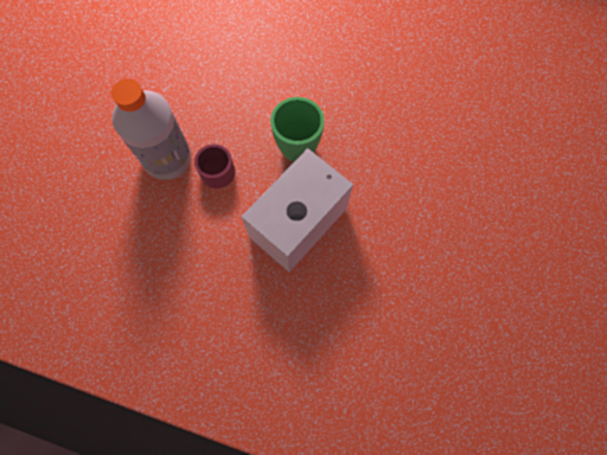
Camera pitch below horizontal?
72°
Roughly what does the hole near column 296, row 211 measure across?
2.3 centimeters
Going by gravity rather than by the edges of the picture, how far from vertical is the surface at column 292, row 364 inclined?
90°
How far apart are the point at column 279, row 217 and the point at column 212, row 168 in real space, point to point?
14.6 centimeters
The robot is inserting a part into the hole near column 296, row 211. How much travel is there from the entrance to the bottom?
4.3 centimeters
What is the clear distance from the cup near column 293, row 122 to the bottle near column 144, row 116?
10.6 centimeters
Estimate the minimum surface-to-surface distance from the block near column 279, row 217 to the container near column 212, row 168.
6.7 centimeters
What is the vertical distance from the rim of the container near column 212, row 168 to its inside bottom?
2.9 centimeters
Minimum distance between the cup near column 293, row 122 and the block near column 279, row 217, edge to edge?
0.9 centimeters
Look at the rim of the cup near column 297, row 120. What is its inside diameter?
5.4 centimeters
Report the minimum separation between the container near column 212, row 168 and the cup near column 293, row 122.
5.6 centimeters
